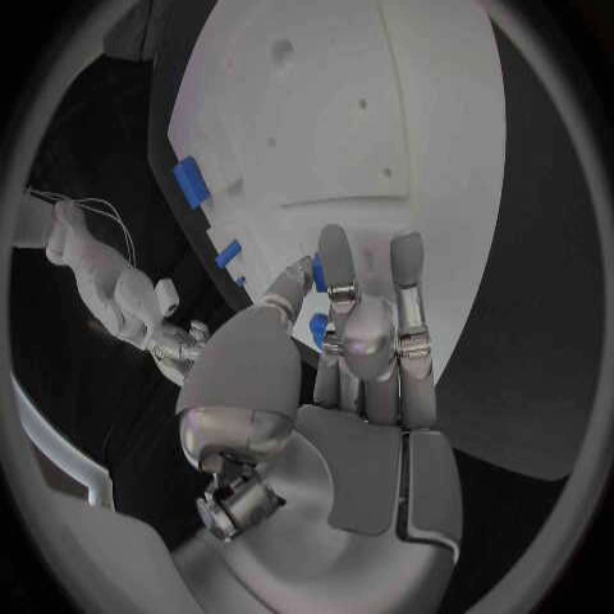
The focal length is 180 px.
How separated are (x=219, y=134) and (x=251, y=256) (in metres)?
0.121

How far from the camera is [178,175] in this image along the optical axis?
171 millimetres

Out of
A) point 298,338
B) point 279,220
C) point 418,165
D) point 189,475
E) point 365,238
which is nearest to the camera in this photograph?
point 418,165

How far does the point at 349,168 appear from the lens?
9.3cm

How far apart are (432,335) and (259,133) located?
0.652 feet

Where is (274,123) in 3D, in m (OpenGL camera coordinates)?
(-0.026, 0.107, -0.099)

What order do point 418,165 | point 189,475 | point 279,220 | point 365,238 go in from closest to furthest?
point 418,165 < point 365,238 < point 279,220 < point 189,475

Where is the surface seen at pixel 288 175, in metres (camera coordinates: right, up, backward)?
(-0.017, 0.081, -0.121)

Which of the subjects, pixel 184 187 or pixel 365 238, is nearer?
pixel 365 238

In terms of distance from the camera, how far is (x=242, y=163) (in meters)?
0.140

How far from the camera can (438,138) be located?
0.059 metres

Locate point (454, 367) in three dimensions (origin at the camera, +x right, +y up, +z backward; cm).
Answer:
(14.5, -4.8, -13.8)

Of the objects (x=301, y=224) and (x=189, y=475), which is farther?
(x=189, y=475)

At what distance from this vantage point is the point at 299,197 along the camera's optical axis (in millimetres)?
127

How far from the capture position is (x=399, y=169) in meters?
0.078

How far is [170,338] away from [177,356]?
0.097 ft

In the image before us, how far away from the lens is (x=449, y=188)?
7.0 cm

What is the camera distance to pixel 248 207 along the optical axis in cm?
17.6

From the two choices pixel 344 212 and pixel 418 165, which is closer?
pixel 418 165

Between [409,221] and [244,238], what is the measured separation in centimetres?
17.7

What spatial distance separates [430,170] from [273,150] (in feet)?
0.362

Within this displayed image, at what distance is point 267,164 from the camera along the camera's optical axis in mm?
125

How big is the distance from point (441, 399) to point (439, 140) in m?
0.228
